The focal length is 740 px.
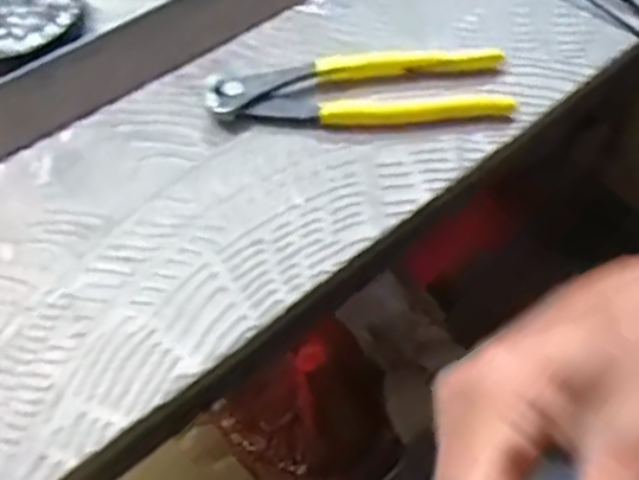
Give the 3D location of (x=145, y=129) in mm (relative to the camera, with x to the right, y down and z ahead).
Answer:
(-98, -62, 425)

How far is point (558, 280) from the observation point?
110.2 cm

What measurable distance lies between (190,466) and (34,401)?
2.262 feet

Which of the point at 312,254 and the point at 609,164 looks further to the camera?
the point at 609,164

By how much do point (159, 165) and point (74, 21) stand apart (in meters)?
0.126

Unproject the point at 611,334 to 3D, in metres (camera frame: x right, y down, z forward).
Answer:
(0.085, 0.028, 0.213)

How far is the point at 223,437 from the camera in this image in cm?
99.9

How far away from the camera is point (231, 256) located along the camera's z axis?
372 mm

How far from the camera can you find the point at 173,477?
981mm

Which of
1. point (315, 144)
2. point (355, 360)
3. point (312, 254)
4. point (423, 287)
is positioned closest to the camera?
point (312, 254)

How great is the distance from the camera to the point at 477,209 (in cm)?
110.3

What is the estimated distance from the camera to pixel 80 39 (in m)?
0.473

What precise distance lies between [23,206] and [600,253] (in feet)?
2.720

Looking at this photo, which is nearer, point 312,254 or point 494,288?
point 312,254

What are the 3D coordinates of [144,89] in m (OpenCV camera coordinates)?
(-0.104, -0.089, 0.446)

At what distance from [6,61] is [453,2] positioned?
0.277 m

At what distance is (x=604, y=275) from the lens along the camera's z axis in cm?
24.1

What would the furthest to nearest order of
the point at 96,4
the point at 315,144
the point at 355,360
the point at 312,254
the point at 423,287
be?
the point at 423,287 > the point at 355,360 > the point at 96,4 > the point at 315,144 > the point at 312,254

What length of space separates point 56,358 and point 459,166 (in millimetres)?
224

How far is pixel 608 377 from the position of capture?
0.203 meters

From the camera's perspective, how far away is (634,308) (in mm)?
225

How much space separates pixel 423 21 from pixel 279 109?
12.0cm

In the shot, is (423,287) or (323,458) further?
(423,287)
